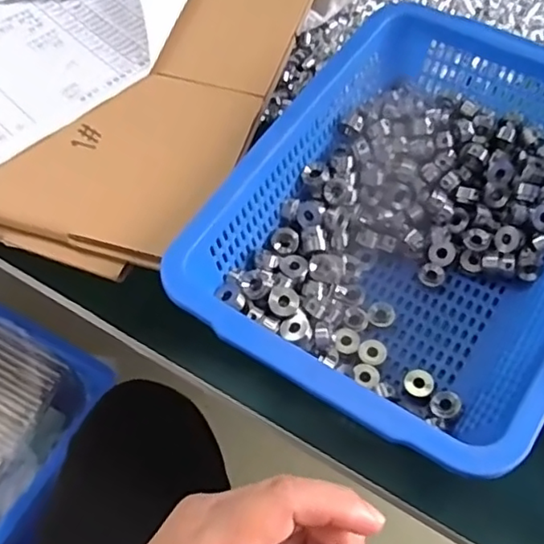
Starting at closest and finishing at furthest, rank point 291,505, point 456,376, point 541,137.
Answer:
point 291,505 → point 456,376 → point 541,137

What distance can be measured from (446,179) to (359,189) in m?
0.07

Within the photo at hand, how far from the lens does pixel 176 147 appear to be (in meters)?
0.45

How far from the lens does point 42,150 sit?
1.476 feet

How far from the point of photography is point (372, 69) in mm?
477

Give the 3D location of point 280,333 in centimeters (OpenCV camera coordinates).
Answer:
(0.6, 4.1, 39.3)

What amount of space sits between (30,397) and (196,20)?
0.51 metres

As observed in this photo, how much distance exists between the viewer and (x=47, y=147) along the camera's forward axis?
0.45m

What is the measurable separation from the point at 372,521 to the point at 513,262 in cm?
26.4

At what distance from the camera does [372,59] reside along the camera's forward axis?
47.2 cm

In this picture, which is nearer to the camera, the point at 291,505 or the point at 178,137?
the point at 291,505

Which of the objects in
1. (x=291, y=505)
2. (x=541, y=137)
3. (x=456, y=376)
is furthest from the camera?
(x=541, y=137)

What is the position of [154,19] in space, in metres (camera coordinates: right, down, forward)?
(-0.097, -0.205, 0.516)

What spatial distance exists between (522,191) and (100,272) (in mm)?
308

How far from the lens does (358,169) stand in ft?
1.48

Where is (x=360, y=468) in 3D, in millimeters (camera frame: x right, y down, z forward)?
(59, 132, 400)

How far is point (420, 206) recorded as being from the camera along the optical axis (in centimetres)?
46.3

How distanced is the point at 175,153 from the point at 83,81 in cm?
10.5

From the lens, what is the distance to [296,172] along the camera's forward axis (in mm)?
442

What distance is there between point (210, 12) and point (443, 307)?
0.31 m

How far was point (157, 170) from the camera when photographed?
44.4cm
